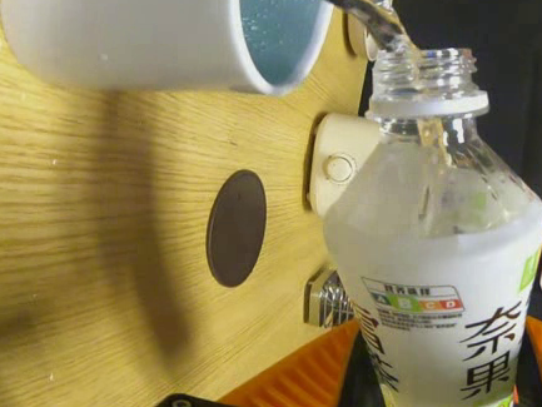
Distance of point column 436, row 311 from the lens? Report lengths in centimeters. Roughly is fine. Answer in a sentence. Answer: Looking through the camera, point column 436, row 311 is about 9 cm away.
Q: distance between point column 436, row 311 and point column 517, row 50? Report lengths in centimeters. Roughly is fine. Answer in a sentence. Answer: Measured point to point, point column 436, row 311 and point column 517, row 50 are 71 cm apart.
Find the depth of the bottle at column 439, row 271. Report lengths in centimeters. Roughly is fine. Answer in a sentence. Answer: Seen from the camera, the bottle at column 439, row 271 lies at a depth of 8 cm.
